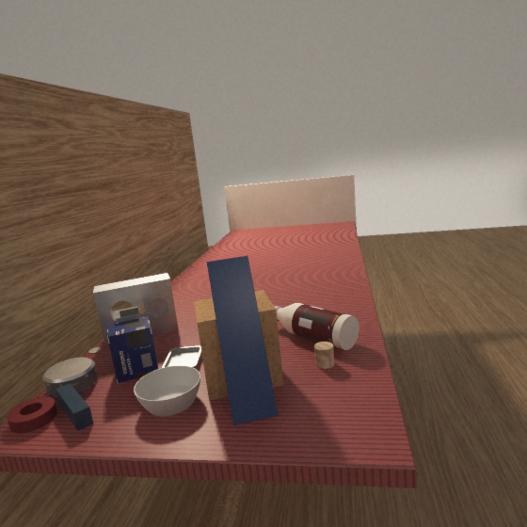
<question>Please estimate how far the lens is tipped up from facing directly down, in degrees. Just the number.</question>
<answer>75</answer>
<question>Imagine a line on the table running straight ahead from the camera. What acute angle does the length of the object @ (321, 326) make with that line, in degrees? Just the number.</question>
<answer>43</answer>
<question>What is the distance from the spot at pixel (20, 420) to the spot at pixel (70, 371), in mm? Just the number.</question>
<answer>115</answer>
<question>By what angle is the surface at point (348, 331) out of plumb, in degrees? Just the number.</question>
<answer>0</answer>
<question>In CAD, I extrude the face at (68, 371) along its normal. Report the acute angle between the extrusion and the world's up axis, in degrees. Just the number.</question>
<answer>0</answer>
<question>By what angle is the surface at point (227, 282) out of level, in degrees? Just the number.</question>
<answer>61</answer>
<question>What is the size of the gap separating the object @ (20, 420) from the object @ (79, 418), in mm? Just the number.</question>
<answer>7</answer>
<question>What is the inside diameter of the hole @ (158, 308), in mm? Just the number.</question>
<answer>45</answer>
